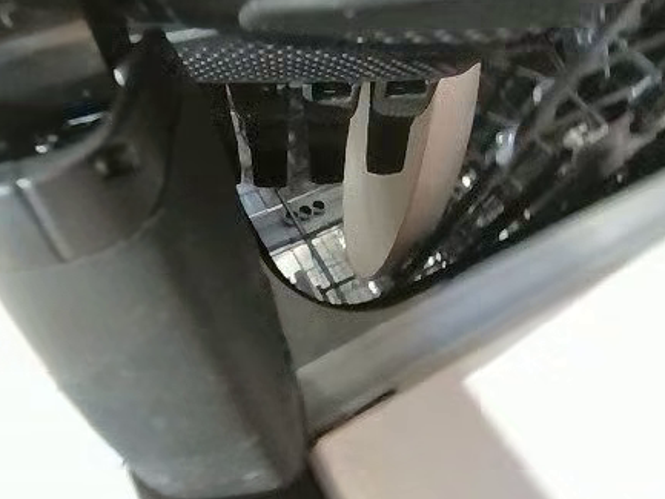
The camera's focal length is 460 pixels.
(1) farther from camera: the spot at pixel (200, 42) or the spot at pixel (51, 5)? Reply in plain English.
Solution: Looks like the spot at pixel (200, 42).
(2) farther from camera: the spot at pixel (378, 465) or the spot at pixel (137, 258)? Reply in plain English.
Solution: Looks like the spot at pixel (378, 465).
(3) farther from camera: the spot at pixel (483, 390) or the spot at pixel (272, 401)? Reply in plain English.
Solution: Looks like the spot at pixel (483, 390).
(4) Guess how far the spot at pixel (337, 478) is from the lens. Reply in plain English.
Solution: The spot at pixel (337, 478) sits about 72 mm away.
